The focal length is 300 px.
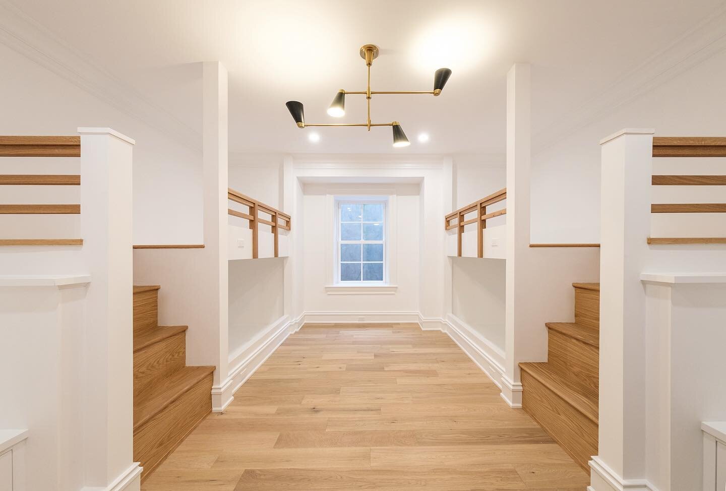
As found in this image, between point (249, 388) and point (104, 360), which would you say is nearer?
point (104, 360)

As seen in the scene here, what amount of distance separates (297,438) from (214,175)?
1785 mm

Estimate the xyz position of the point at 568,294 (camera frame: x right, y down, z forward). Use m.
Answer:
(1.46, 0.35, 2.15)

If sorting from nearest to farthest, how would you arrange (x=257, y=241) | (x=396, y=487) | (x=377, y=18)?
(x=396, y=487) < (x=377, y=18) < (x=257, y=241)

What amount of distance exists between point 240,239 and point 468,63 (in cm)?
221

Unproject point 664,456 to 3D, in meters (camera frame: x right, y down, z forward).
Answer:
(1.11, 0.77, 1.11)

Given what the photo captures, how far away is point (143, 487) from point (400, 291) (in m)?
3.78

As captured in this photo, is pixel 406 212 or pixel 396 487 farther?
pixel 406 212

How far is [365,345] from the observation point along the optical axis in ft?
11.7

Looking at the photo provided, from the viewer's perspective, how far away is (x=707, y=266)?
1.19 meters

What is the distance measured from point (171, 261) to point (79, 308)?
1025 millimetres

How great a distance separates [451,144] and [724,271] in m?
3.11

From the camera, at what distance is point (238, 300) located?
425 cm

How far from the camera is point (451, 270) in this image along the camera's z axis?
14.0 feet

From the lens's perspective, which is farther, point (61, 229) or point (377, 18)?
point (61, 229)

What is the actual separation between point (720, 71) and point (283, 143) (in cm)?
381

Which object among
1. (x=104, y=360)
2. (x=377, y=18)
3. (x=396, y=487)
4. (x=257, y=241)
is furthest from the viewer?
(x=257, y=241)

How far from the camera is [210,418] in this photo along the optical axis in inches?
79.2

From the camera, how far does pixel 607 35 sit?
6.19 ft

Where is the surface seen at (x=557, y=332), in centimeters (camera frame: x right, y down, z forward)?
(130, 59, 203)

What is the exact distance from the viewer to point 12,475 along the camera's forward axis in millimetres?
1016

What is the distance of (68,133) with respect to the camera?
2.14m

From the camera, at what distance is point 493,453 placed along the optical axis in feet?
5.30
